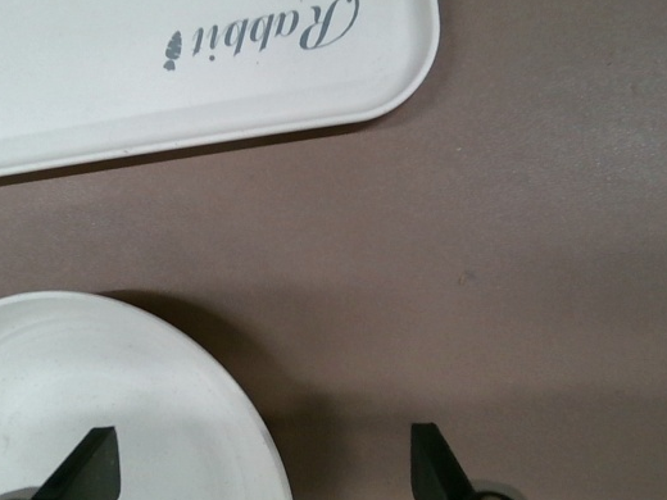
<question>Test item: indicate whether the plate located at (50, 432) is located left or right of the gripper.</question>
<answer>Left</answer>
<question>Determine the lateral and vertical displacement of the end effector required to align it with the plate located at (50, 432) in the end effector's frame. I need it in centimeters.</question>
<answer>Left by 10.4 cm, down by 3.1 cm</answer>
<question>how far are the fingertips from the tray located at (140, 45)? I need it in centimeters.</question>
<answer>17.2 cm</answer>
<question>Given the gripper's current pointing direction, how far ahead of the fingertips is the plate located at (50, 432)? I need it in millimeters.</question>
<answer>63 mm</answer>
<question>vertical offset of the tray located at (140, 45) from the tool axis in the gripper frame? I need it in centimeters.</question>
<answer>Up by 14.5 cm</answer>
